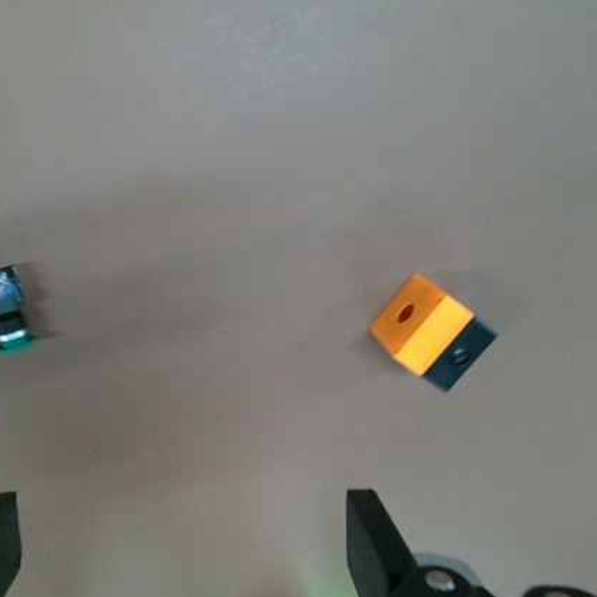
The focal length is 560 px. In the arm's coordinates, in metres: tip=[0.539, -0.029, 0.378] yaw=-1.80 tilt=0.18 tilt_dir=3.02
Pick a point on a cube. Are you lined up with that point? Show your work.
Cube: pixel (430, 330)
Where the gripper would land: (195, 242)
Offset right in the picture ≈ 0.205 m
Offset up in the picture ≈ -0.067 m
Picture right, in the arm's axes = (cos(yaw), sin(yaw)) = (cos(-1.80), sin(-1.80)) = (-0.227, -0.974)
Picture up, in the arm's axes = (-sin(yaw), cos(yaw)) = (0.974, -0.227)
Move = offset right × picture right + offset up × picture up = 0.205 × (-0.227, -0.974) + (-0.067) × (0.974, -0.227) = (-0.112, -0.184) m
Target = tip + move = (0.539, -0.029) + (-0.112, -0.184) = (0.427, -0.213) m
Distance to move = √((-0.112)² + (-0.184)²) = 0.215 m
Lined up (within 0.02 m)? 0.215 ≥ 0.02, so no
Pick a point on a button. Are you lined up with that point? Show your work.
Button: pixel (3, 310)
Where the gripper would land: (195, 242)
Offset right in the picture ≈ -0.177 m
Offset up in the picture ≈ -0.054 m
Picture right, in the arm's axes = (cos(yaw), sin(yaw)) = (cos(-1.80), sin(-1.80)) = (-0.227, -0.974)
Picture up, in the arm's axes = (-sin(yaw), cos(yaw)) = (0.974, -0.227)
Move = offset right × picture right + offset up × picture up = -0.177 × (-0.227, -0.974) + (-0.054) × (0.974, -0.227) = (-0.012, 0.185) m
Target = tip + move = (0.539, -0.029) + (-0.012, 0.185) = (0.527, 0.156) m
Distance to move = √((-0.012)² + 0.185²) = 0.185 m
Lined up (within 0.02 m)? 0.185 ≥ 0.02, so no
